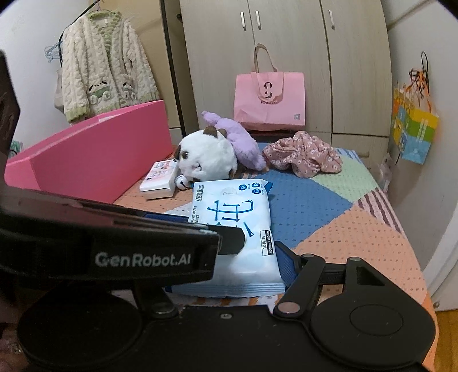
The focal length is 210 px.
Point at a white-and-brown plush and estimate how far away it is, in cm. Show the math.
Position in the image: (205, 156)
Edges: (179, 169), (232, 146)
Apparent span = √((232 − 179)² + (169 − 146)²) = 58 px
Actual span ≈ 6.8 cm
Depth = focal length × actual span / apparent span = 210 × 6.8 / 58 = 24.6 cm
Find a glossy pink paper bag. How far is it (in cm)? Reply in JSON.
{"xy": [269, 101], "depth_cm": 84.6}
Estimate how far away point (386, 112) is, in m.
0.794
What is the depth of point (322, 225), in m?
0.185
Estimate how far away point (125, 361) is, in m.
0.034
